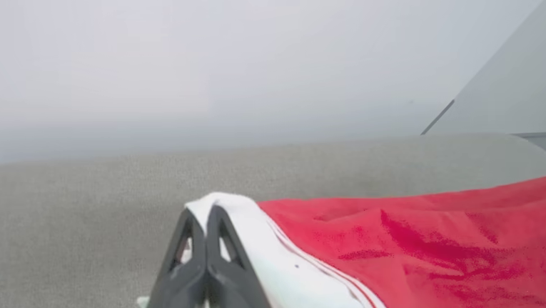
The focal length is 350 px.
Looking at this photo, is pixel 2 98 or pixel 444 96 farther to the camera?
pixel 444 96

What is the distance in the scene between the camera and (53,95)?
18.78 inches

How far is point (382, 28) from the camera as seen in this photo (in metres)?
0.601

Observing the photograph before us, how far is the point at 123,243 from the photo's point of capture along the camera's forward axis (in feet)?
1.337

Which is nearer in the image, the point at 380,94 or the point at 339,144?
the point at 339,144

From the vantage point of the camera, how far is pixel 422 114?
2.871ft

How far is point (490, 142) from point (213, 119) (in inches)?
21.61

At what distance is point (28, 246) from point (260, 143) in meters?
0.487

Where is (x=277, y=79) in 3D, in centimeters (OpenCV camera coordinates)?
(0.7, -12.8, 61.6)

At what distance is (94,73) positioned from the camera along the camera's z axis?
1.552ft

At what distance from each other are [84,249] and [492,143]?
763 mm

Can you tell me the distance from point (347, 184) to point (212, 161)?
209 mm

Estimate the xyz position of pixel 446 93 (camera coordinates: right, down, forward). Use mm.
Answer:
(370, -129, 827)

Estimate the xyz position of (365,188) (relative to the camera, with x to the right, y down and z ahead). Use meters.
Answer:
(0.139, 0.053, 0.565)

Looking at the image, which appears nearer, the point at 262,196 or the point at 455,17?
the point at 262,196

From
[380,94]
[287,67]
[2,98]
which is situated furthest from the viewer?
[380,94]

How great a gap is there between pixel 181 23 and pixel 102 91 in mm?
165

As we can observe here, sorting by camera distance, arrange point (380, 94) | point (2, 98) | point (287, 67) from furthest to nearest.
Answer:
point (380, 94)
point (287, 67)
point (2, 98)

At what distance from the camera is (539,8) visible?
2.598 feet

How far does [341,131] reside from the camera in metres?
0.822

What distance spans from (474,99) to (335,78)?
563 millimetres

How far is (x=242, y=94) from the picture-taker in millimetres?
619

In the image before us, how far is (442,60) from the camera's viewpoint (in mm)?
723
